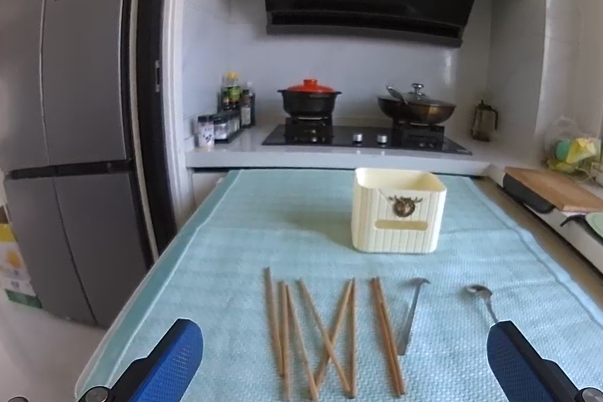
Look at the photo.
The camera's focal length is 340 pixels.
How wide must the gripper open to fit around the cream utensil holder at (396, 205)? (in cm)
16.3
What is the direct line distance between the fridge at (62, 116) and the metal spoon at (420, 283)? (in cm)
128.2
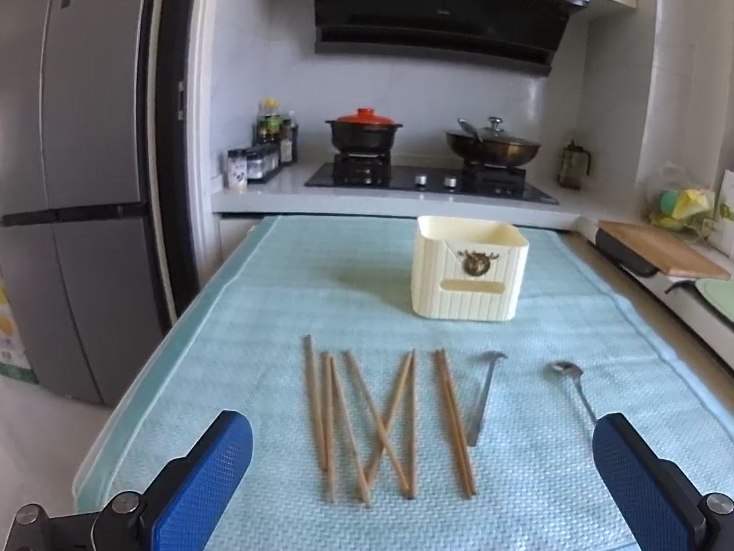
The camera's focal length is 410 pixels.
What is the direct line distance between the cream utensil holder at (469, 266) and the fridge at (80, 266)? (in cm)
120.5
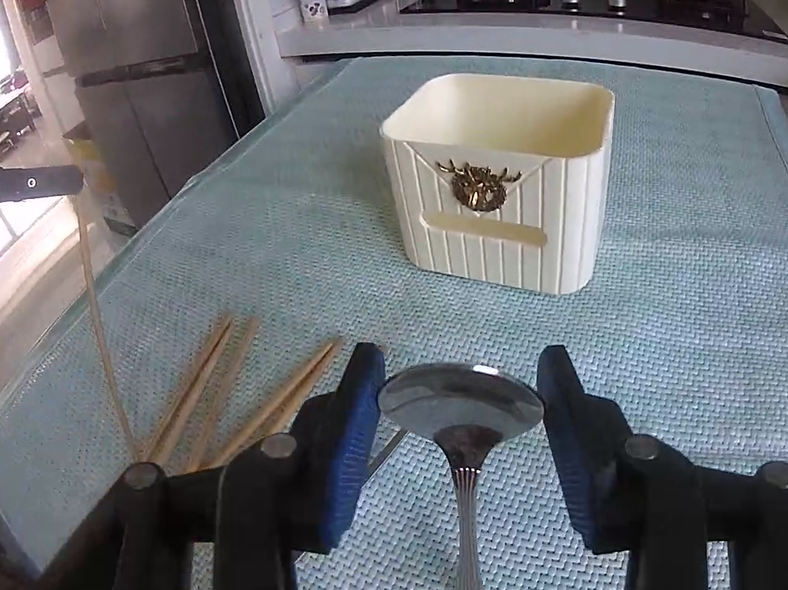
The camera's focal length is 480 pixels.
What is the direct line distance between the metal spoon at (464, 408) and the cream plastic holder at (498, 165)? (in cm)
21.5
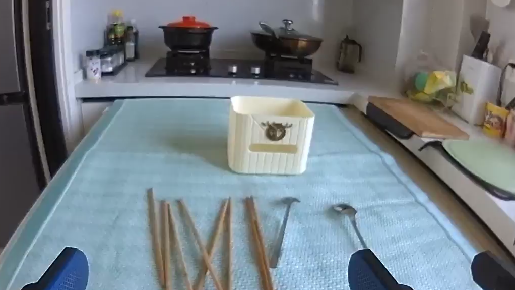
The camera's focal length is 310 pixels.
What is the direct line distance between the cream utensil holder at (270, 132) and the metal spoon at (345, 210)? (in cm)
20.3
